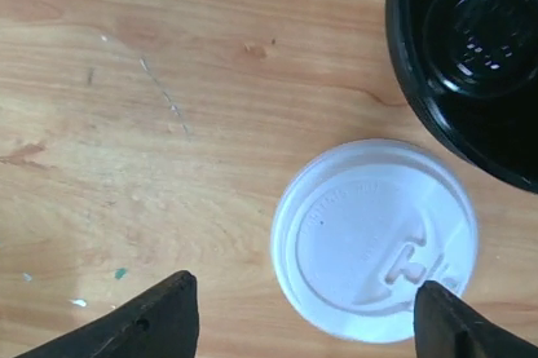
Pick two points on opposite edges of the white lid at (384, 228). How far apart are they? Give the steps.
Real size ≈ 9.2 cm
Edge pixels: (294, 307), (450, 172)
Apparent size = sqrt((450 - 294)^2 + (307 - 172)^2) = 206 px
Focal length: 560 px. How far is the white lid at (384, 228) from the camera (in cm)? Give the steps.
Depth = focal length * real size / apparent size = 560 * 9.2 / 206 = 25.0 cm
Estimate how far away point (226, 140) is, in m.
0.241
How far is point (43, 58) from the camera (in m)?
0.234
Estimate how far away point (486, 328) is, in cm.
10.4
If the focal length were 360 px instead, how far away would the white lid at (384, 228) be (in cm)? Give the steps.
Depth = focal length * real size / apparent size = 360 * 9.2 / 206 = 16.1 cm
